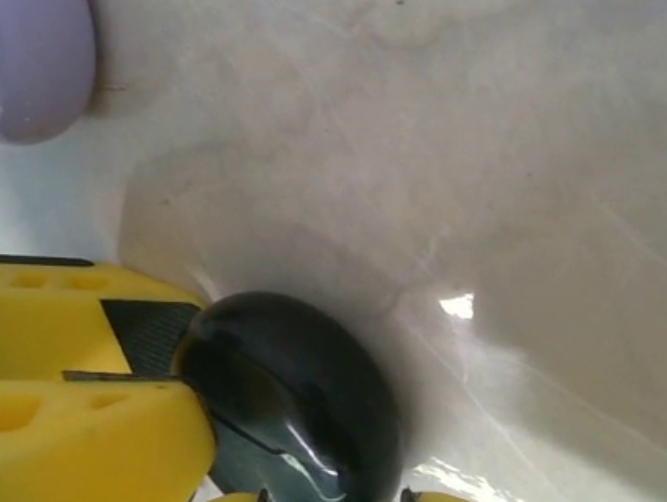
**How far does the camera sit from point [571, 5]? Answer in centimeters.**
7.2cm

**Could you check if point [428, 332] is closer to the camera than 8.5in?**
yes

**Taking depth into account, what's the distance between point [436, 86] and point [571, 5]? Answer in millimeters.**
19mm

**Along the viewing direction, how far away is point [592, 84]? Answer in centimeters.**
7.3cm

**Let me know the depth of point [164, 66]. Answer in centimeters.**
11.7cm

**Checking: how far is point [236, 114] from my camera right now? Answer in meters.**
0.111m

